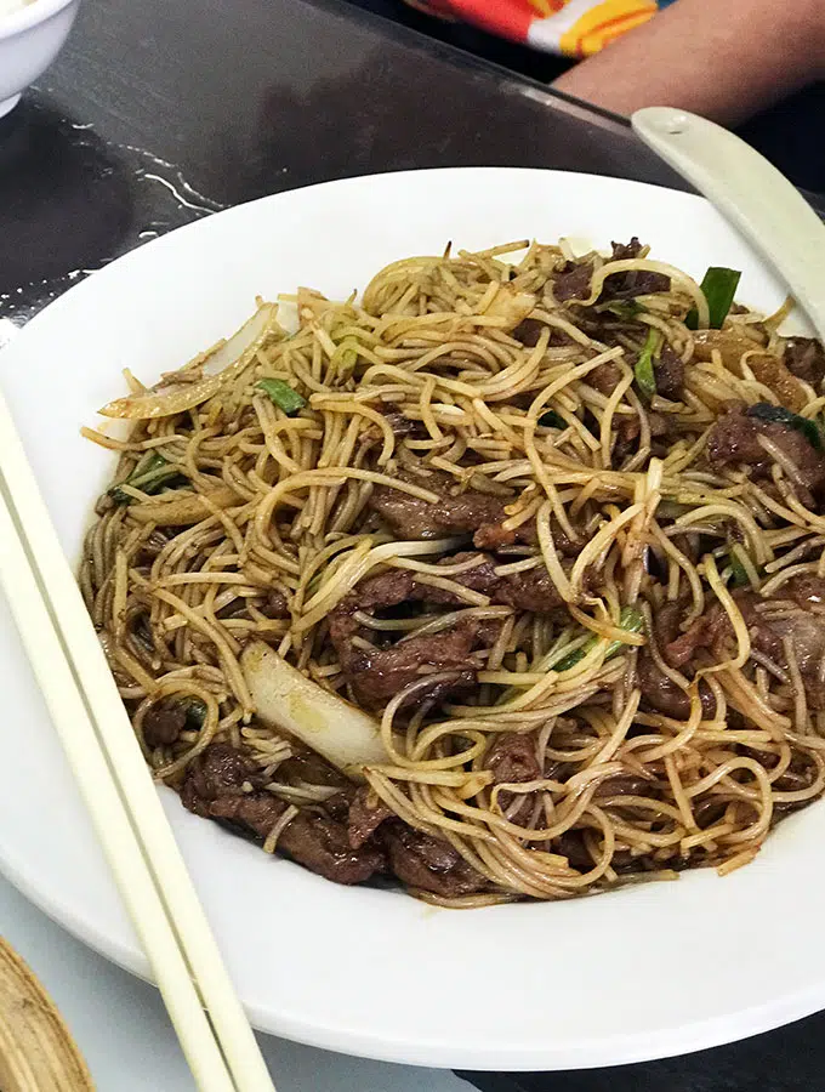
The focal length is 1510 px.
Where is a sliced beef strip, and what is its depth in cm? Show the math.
Pixel: (437, 646)
Opposite edges: (342, 663), (551, 580)
Size in the image = √((551 − 342)² + (663 − 580)²) = 225 px
Real size ≈ 6.5 cm
Distance from the camera = focal length × real size / size in the image = 1510 × 6.5 / 225 = 43.6 cm
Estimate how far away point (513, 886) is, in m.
0.415
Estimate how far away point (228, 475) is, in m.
0.476
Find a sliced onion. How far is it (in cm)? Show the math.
Pixel: (210, 371)
Opposite edges: (104, 416), (277, 313)
Size in the image = √((277 − 104)² + (416 − 313)²) = 201 px
Real size ≈ 6.6 cm
Distance from the camera = focal length × real size / size in the image = 1510 × 6.6 / 201 = 49.6 cm
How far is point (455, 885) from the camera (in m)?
0.414
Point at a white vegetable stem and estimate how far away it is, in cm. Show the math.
Pixel: (311, 711)
Opposite edges: (240, 658), (379, 763)
Size in the image = √((379 − 240)² + (763 − 658)²) = 174 px
Real size ≈ 5.0 cm
Distance from the camera = focal length × real size / size in the image = 1510 × 5.0 / 174 = 43.4 cm
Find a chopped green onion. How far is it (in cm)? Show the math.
Pixel: (614, 647)
Opposite edges: (553, 670), (643, 615)
Size in the image = √((643 − 553)² + (670 − 615)²) = 105 px
Real size ≈ 3.0 cm
Distance from the camera = focal length × real size / size in the image = 1510 × 3.0 / 105 = 43.1 cm
